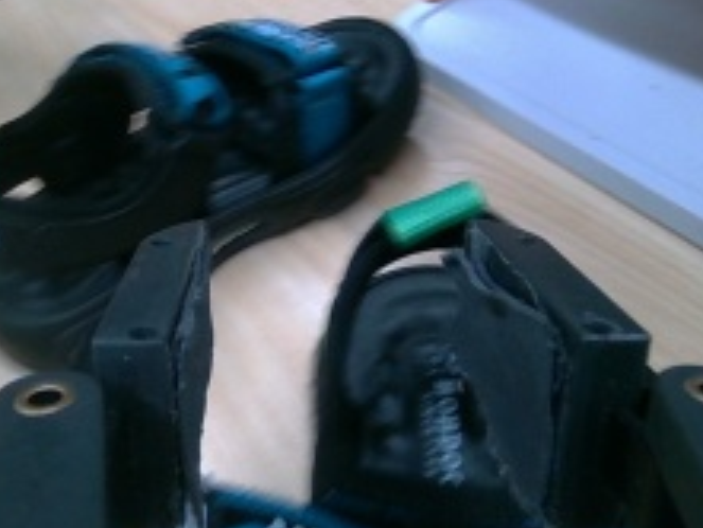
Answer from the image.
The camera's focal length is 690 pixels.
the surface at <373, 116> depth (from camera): 25.9cm
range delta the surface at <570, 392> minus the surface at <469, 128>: -20.9cm
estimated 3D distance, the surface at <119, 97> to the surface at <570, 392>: 20.6cm
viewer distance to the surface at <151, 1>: 37.1cm
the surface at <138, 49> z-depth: 21.2cm
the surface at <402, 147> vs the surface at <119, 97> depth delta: 4.6cm
